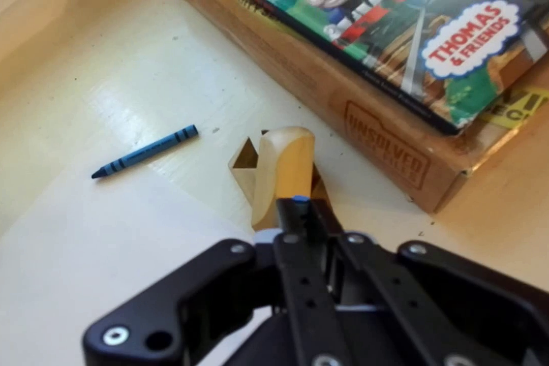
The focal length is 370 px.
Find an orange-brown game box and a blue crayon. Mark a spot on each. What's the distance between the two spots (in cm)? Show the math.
Orange-brown game box: pixel (429, 160), depth: about 18.2 cm
Blue crayon: pixel (187, 132), depth: about 27.2 cm
Gap in the image plane: about 13.1 cm
Depth gap = 27.2 - 18.2 = 9.0 cm
Distance = sqrt(gap in the image plane^2 + depth gap^2) = sqrt(13.1^2 + 9.0^2) = 15.9 cm
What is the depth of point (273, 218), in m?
0.201
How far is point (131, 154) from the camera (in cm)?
27.3
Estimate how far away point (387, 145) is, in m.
0.202
